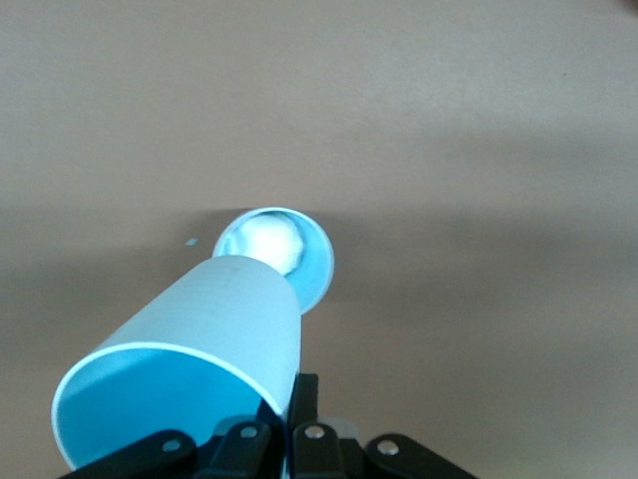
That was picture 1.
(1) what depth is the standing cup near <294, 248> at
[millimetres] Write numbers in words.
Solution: Three hundred sixty-six millimetres
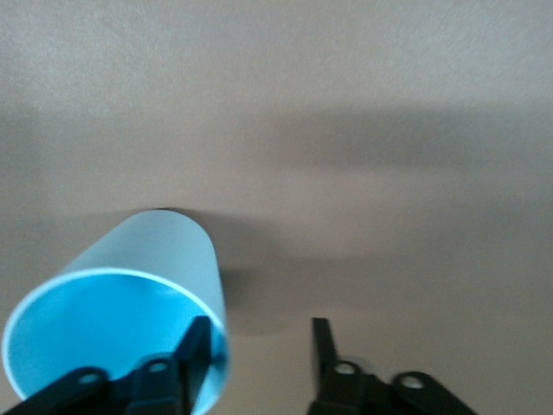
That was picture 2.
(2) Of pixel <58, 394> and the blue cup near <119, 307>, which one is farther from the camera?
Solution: The blue cup near <119, 307>
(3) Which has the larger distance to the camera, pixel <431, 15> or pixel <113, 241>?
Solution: Pixel <431, 15>
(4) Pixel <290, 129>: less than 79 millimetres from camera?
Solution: No
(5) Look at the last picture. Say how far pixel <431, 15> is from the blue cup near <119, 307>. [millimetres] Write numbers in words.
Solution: Two hundred fifteen millimetres
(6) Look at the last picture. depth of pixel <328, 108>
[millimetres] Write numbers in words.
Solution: One hundred eighty-nine millimetres
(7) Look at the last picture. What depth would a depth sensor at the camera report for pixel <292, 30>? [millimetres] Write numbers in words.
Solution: One hundred seventy-seven millimetres
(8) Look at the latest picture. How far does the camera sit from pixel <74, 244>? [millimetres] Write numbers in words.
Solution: Two hundred six millimetres
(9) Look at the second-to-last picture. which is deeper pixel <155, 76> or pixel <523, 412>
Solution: Pixel <523, 412>
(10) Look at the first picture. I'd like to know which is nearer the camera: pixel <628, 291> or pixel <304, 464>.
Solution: Pixel <304, 464>
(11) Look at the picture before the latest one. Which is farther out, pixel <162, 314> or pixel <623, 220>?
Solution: Pixel <623, 220>
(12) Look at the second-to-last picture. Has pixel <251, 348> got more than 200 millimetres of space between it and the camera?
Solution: No
